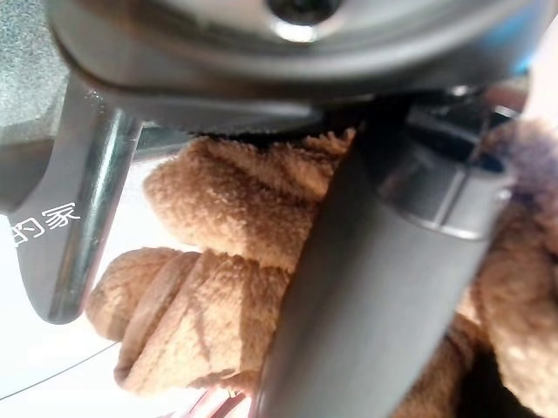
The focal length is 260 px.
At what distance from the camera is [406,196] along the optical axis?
54mm

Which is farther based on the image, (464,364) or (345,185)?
(464,364)

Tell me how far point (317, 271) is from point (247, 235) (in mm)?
24

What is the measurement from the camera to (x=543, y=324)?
6.1 centimetres

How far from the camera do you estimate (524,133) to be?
0.215 ft

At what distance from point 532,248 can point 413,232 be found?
3.6 centimetres

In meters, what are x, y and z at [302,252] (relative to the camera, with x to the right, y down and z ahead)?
(0.003, 0.010, 0.075)

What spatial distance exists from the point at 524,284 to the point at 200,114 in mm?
90

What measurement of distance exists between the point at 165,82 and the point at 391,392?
0.091 meters

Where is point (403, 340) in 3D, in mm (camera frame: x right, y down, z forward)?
(26, 28, 62)

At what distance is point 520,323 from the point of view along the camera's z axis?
0.203ft

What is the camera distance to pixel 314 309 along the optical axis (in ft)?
0.218

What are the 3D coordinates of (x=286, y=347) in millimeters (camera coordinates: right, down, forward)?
(-1, 36, 74)

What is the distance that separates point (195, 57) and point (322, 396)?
0.277ft

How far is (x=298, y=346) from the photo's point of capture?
7.0 centimetres

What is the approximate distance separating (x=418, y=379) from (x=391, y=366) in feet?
0.070

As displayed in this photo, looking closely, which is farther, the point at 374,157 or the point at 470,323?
the point at 470,323

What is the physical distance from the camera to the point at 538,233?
0.065m

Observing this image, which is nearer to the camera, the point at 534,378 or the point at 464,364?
the point at 534,378

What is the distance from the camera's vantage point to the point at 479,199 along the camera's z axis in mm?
53

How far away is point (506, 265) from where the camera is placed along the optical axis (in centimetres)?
6.6
